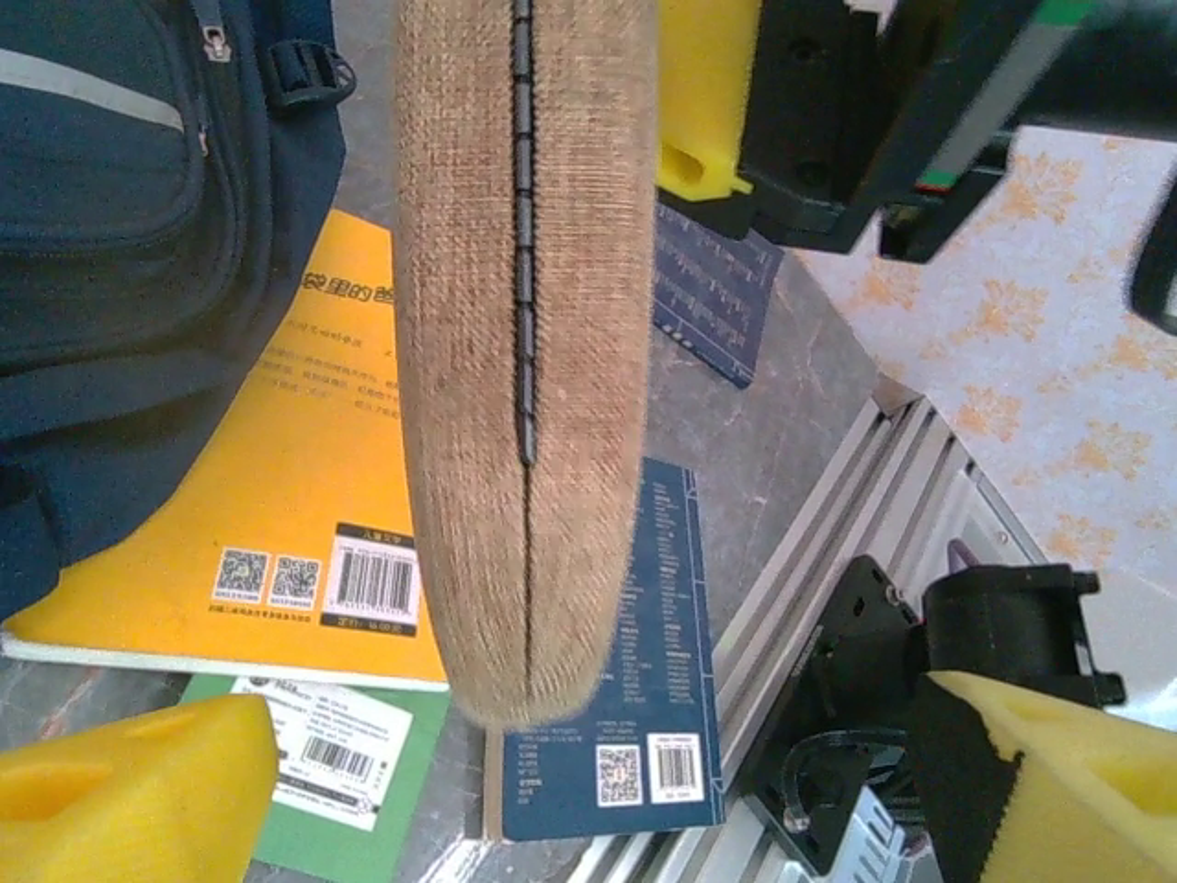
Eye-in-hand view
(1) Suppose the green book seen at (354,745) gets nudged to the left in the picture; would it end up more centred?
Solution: no
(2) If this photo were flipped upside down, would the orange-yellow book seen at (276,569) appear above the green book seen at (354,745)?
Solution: no
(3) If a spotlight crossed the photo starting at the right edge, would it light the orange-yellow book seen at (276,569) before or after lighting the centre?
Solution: after
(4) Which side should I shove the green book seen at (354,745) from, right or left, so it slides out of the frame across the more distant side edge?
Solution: left
